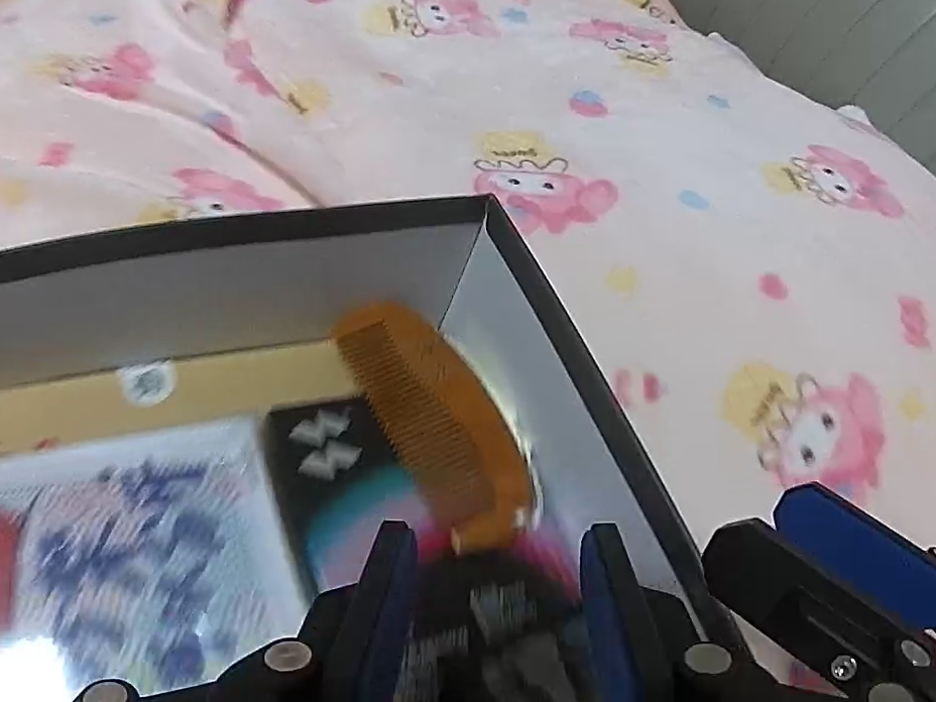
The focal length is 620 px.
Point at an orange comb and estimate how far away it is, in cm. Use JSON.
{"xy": [434, 423], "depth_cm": 25.4}
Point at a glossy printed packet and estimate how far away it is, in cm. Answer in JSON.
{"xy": [96, 564], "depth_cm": 17.8}
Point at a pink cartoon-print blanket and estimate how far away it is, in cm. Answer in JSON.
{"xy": [751, 291], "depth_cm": 31.7}
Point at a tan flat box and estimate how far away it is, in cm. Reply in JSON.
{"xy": [25, 413], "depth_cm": 21.2}
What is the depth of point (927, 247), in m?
0.33
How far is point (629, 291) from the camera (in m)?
0.32
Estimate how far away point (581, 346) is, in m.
0.22
